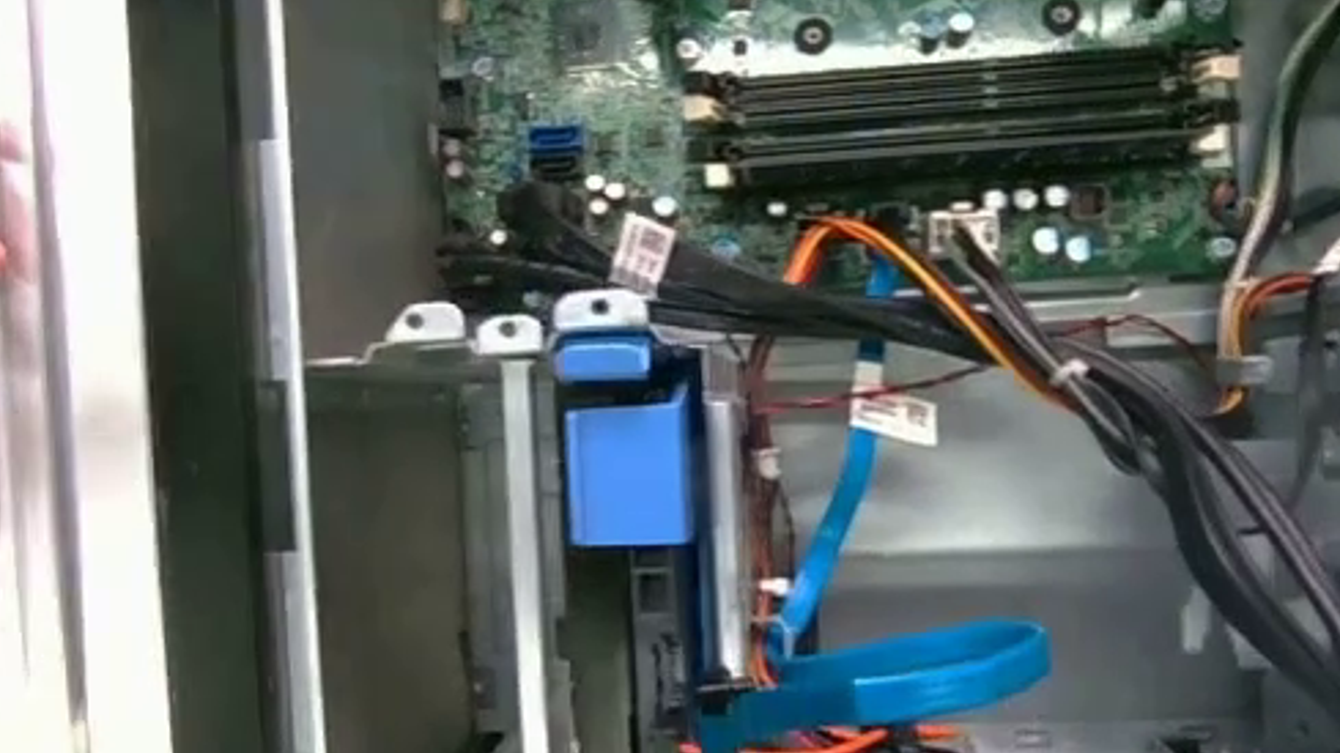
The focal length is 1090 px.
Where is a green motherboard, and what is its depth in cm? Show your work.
Pixel: (850, 9)
Opposite edges: (442, 19), (1231, 19)
Size in the image = 1231 - 442 = 789 px
True size: about 24.5 cm
Depth = focal length * true size / size in the image = 1090 * 24.5 / 789 = 33.8 cm
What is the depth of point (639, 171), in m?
0.345
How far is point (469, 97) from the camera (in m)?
0.344
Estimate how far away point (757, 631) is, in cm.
27.4
